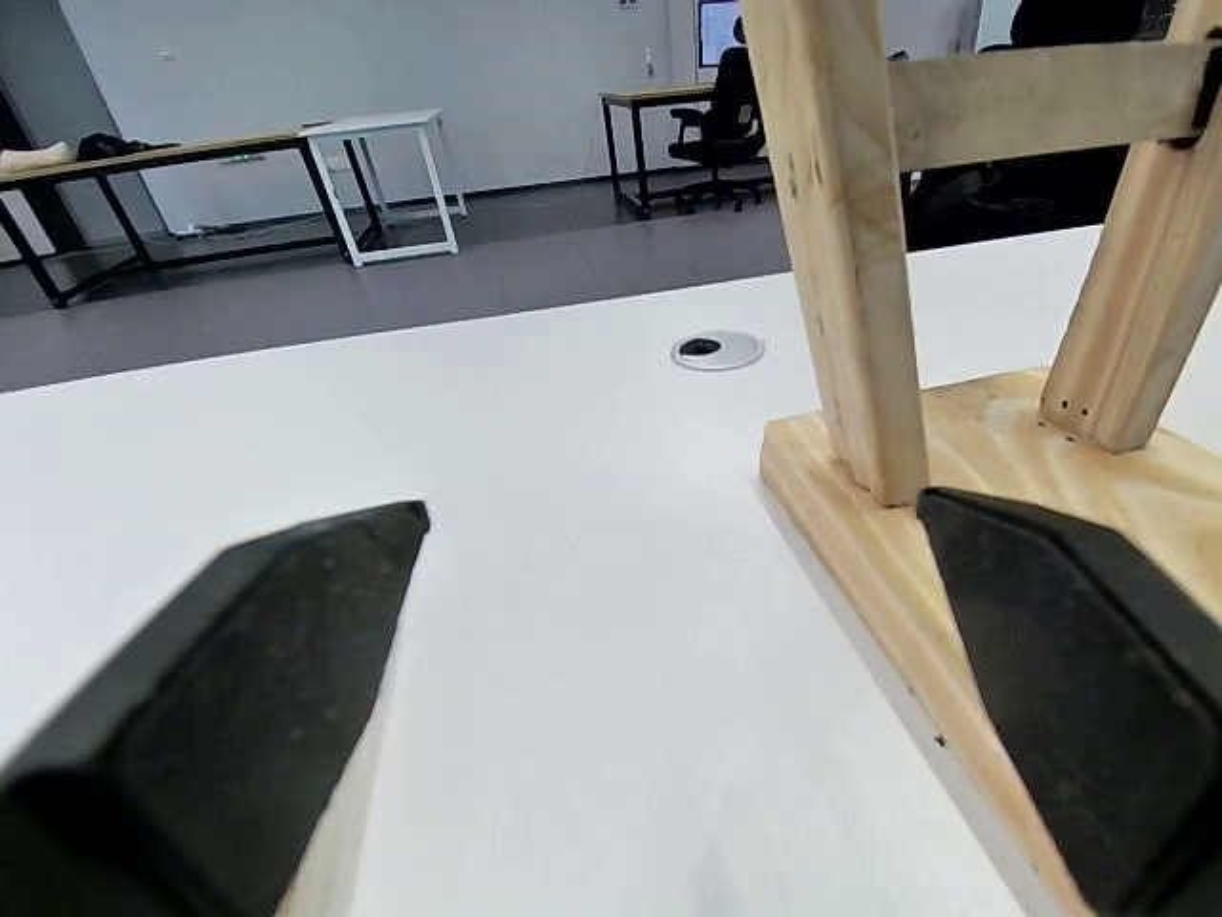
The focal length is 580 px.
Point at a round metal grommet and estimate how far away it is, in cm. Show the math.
Location: (718, 352)
Opposite edges: (673, 351), (764, 351)
Apparent size = 764 - 673 = 91 px
Real size ≈ 6.1 cm
Distance from the camera = focal length * real size / apparent size = 580 * 6.1 / 91 = 38.9 cm
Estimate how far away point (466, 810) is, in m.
0.16
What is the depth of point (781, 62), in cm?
15.1
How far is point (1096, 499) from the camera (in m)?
0.20
